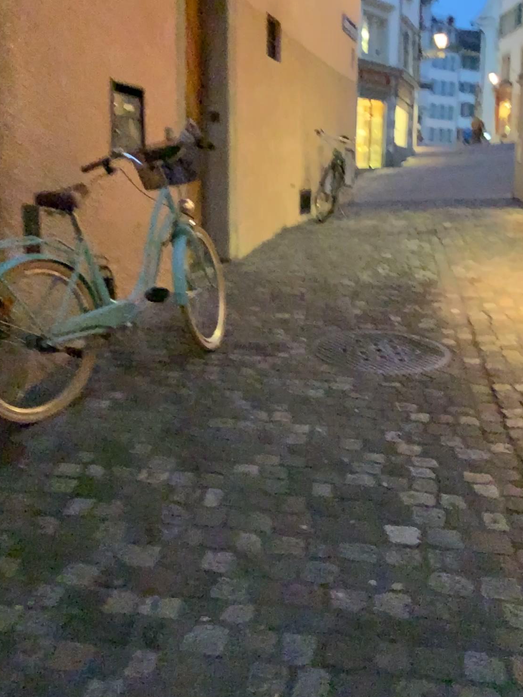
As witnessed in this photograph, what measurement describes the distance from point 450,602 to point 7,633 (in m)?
1.07

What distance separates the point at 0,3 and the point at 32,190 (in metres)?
0.78

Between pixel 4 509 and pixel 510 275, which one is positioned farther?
pixel 510 275

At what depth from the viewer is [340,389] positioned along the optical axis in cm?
320

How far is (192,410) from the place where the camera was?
295cm

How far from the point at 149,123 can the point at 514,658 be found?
3.73m

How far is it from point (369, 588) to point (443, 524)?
40cm

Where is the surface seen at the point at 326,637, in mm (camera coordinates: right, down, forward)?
(151, 671, 1773)

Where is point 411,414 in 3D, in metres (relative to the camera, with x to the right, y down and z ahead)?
(0.59, 0.26, 2.98)

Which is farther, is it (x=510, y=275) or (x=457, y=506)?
(x=510, y=275)

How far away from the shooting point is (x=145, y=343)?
367cm

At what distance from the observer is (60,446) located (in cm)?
269

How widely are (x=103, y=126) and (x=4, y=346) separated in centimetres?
151

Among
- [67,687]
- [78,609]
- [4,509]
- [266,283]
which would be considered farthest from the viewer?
[266,283]

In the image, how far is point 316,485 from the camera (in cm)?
243

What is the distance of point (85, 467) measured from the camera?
99.2 inches

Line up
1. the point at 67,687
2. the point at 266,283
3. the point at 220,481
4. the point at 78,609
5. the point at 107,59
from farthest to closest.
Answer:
the point at 266,283
the point at 107,59
the point at 220,481
the point at 78,609
the point at 67,687

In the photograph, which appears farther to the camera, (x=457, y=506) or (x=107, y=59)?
(x=107, y=59)

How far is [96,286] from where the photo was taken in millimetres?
3134

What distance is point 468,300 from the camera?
4.50 m

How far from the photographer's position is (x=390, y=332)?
393 centimetres

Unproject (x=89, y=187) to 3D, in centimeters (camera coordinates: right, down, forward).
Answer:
(-89, -83, 380)

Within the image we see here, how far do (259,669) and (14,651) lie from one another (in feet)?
1.83
